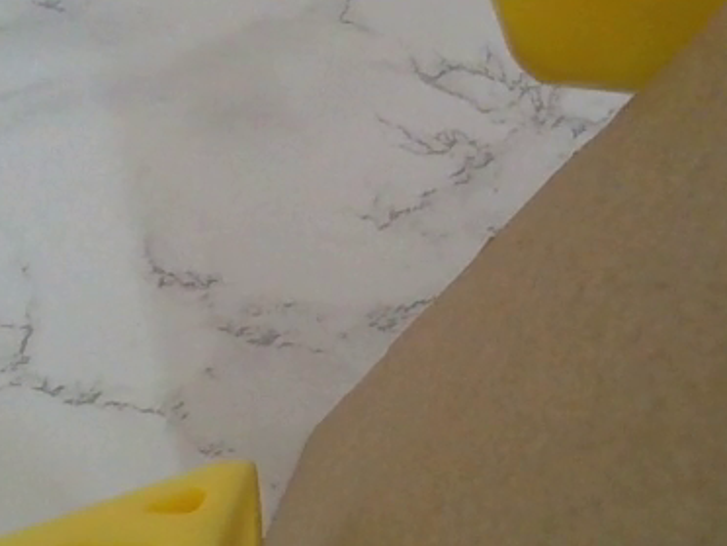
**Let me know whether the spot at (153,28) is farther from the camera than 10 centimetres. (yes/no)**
Yes.

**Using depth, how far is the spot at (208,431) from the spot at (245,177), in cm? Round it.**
Close to 7 centimetres.

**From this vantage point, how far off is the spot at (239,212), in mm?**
It's 188 millimetres away.

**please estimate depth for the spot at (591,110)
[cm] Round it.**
Roughly 24 centimetres from the viewpoint.

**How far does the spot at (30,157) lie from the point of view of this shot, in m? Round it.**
I'd estimate 0.18 metres.

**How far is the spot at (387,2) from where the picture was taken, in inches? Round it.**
Estimated at 9 inches.

